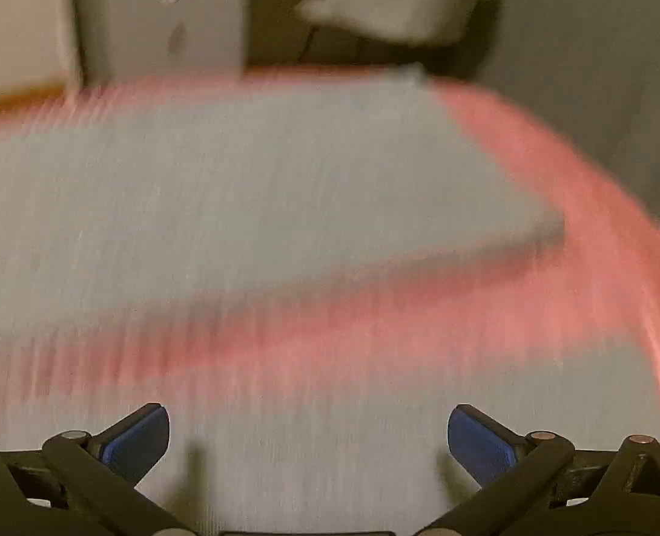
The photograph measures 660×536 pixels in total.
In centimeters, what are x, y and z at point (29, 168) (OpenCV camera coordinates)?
(-23.6, -8.5, 29.7)

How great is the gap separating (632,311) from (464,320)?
14.0 cm

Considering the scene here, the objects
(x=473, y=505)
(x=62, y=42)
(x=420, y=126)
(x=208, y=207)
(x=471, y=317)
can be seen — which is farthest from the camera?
(x=62, y=42)

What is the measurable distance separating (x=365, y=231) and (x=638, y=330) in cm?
19.9

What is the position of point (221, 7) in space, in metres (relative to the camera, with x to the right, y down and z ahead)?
(-0.284, -0.722, 1.074)

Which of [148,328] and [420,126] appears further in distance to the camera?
[420,126]

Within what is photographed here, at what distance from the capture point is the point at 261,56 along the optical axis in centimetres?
126.0

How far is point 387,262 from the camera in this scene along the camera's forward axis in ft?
0.869

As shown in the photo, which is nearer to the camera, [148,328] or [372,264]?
[148,328]

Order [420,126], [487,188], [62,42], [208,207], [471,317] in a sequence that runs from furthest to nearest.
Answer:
[62,42]
[420,126]
[487,188]
[208,207]
[471,317]

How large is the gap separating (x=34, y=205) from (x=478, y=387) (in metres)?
0.303

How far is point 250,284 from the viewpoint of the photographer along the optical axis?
240mm

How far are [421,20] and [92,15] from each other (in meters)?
0.943

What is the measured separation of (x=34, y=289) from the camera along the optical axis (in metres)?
0.218

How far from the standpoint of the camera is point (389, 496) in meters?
0.169

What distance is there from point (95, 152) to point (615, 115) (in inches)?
42.36

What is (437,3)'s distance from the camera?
1.010 metres

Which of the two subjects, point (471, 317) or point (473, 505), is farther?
point (471, 317)

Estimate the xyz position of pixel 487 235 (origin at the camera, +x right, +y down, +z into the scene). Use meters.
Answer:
(0.107, -0.023, 0.296)

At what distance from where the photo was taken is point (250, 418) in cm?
18.6

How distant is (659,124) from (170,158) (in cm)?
99.5

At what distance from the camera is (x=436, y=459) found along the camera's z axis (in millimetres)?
183

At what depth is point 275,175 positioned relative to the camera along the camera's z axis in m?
0.312
